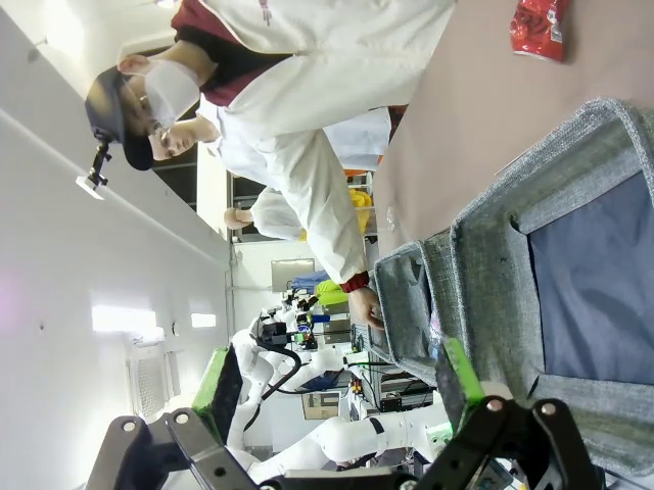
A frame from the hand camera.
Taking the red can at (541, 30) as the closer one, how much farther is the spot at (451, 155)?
Roughly 1.1 ft farther from the camera.

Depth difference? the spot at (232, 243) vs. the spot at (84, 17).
Estimated 11.3 ft.

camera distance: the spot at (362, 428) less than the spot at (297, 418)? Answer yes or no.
yes

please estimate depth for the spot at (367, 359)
7.4 ft.

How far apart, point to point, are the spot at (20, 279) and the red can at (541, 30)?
They're about 7.4 ft apart.

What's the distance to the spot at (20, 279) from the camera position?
Maybe 4.9 ft.

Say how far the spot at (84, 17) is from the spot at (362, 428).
Around 10.0 ft, point to point.

